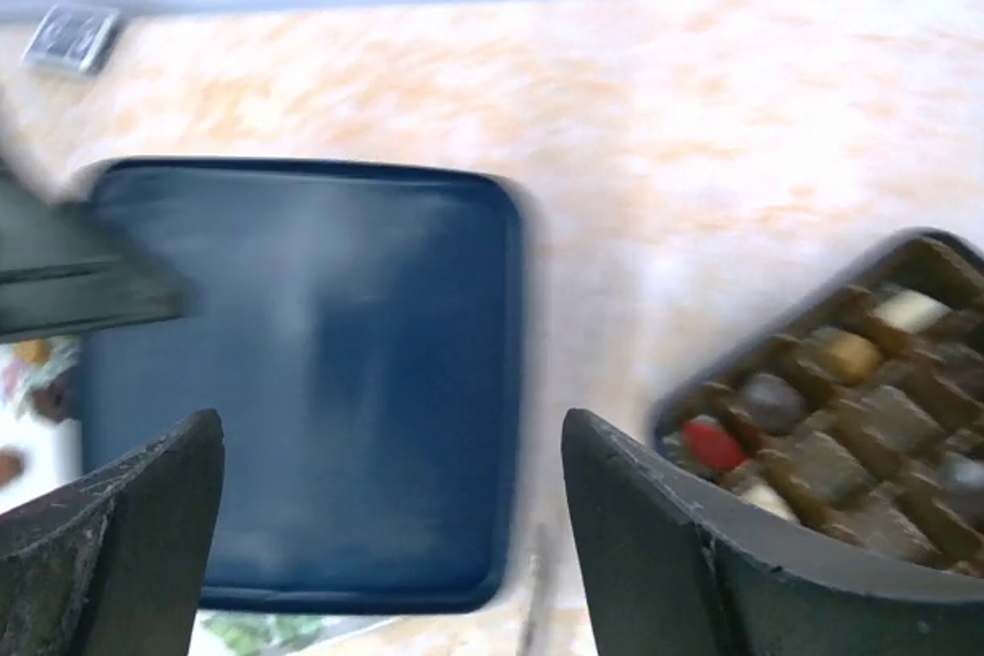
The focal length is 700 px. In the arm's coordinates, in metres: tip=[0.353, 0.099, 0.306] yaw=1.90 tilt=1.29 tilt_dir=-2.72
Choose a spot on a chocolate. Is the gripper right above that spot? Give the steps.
Chocolate: at (771, 401)
Where the gripper would land: (519, 522)
Error right in the image ≈ 0.124 m
Error up in the image ≈ 0.069 m
Image right, in the arm's axes = (cos(yaw), sin(yaw)) = (cos(1.90), sin(1.90)) = (-0.323, 0.946)
Image up, in the arm's axes = (-sin(yaw), cos(yaw)) = (-0.946, -0.323)
Move = error right × image right + error up × image up = 0.124 × (-0.323, 0.946) + 0.069 × (-0.946, -0.323) = (-0.105, 0.095) m
Goal = tip + move = (0.353, 0.099) + (-0.105, 0.095) = (0.248, 0.194) m
Distance to move = √((-0.105)² + 0.095²) = 0.142 m
Lined up (within 0.02 m)? 0.142 ≥ 0.02, so no
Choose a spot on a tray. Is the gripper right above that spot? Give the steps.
Tray: at (348, 344)
Where the gripper would land: (519, 522)
Error right in the image ≈ -0.058 m
Error up in the image ≈ 0.066 m
Image right, in the arm's axes = (cos(yaw), sin(yaw)) = (cos(1.90), sin(1.90)) = (-0.323, 0.946)
Image up, in the arm's axes = (-sin(yaw), cos(yaw)) = (-0.946, -0.323)
Move = error right × image right + error up × image up = -0.058 × (-0.323, 0.946) + 0.066 × (-0.946, -0.323) = (-0.044, -0.076) m
Goal = tip + move = (0.353, 0.099) + (-0.044, -0.076) = (0.309, 0.023) m
Distance to move = √((-0.044)² + (-0.076)²) = 0.088 m
Lined up (within 0.02 m)? 0.088 ≥ 0.02, so no
